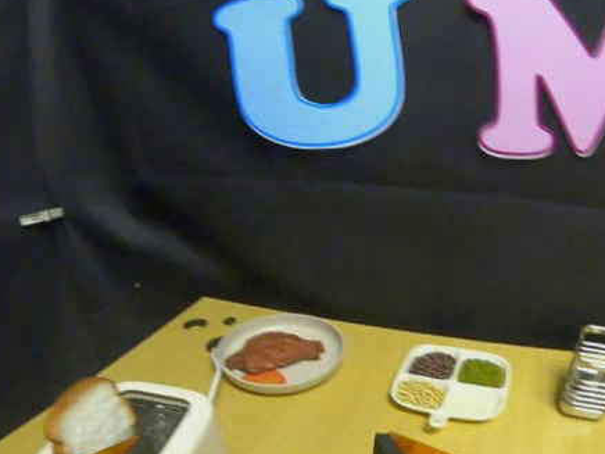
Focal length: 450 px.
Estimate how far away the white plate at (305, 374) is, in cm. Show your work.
Physical span ≈ 20.8 cm
Edges: (212, 354), (342, 354)
Apparent span = 342 − 212 = 130 px
Depth = focal length × physical span ÷ apparent span = 450 × 20.8 ÷ 130 = 72.0 cm
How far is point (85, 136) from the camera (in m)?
0.91
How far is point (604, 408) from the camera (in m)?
0.43
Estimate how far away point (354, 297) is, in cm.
82.5
